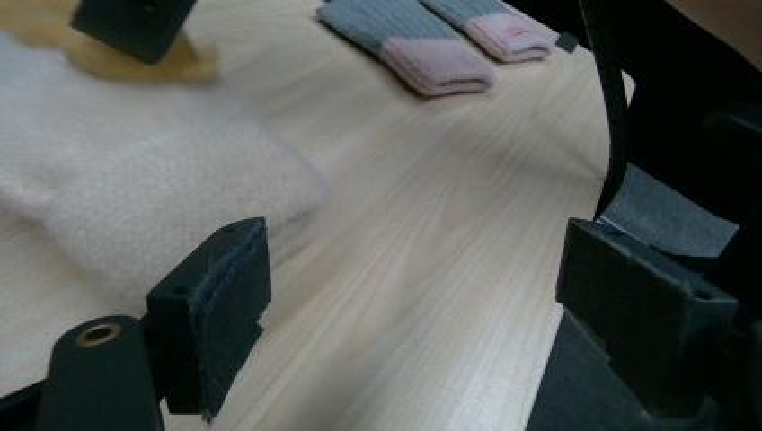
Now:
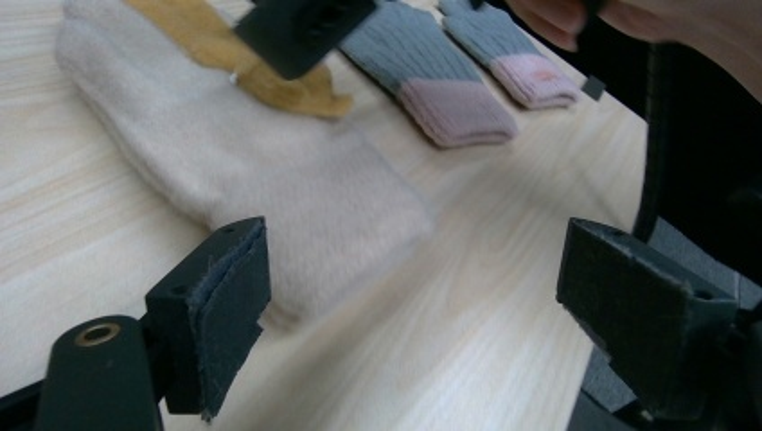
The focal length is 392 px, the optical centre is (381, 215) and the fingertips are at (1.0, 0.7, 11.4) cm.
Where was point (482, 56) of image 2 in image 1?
[456, 19]
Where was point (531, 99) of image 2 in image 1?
[506, 52]
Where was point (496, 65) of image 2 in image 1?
[470, 25]
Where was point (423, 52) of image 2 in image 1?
[400, 18]
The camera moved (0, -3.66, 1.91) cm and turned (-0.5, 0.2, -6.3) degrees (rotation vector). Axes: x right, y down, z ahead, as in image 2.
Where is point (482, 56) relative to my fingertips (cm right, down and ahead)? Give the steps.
Same point in image 1: (456, 19)
Lens distortion: small
With the camera's turn undone = (456, 19) rotated by (0.5, -0.2, 6.3) degrees = (476, 24)
Parallax in y = 24 - 56 = -32 px
Pixels from centre = 24 - 215 = -191 px
Depth = (focal length * move down - pixels from centre * move ahead) / parallax = (392 * (-3.66) - (-191) * 1.91) / (-32) = (-1434.72 - (-364.81)) / (-32) = -1069.91 / (-32) = 33.4 cm
Right of the camera ~ 8.7 cm
Down from the camera ~ -13.7 cm
From the fingertips = (right, down, depth) - fingertips = (8.7, -13.7, 33.4) - (1.0, 0.7, 11.4) = (7.7, -14.4, 22.0) cm
If I closed now, would that point be between the fingertips? no
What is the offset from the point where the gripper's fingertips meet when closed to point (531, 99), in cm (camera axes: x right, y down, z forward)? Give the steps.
Same point in image 1: (506, 52)
Lens distortion: small
With the camera's turn undone = (506, 52) rotated by (0.5, -0.2, 6.3) degrees = (522, 63)
Parallax in y = 63 - 99 = -36 px
Pixels from centre = 63 - 215 = -152 px
Depth = (focal length * move down - pixels from centre * move ahead) / parallax = (392 * (-3.66) - (-152) * 1.91) / (-36) = (-1434.72 - (-290.32)) / (-36) = -1144.4 / (-36) = 31.8 cm
Right of the camera = (x - centre x) * depth / focal length = (531 - 381) * 31.8 / 392 = 12.2 cm
Down from the camera = (y - centre y) * depth / focal length = (99 - 215) * 31.8 / 392 = -9.4 cm
From the fingertips = (right, down, depth) - fingertips = (12.2, -9.4, 31.8) - (1.0, 0.7, 11.4) = (11.2, -10.1, 20.4) cm
If I closed now, would that point be between the fingertips? no
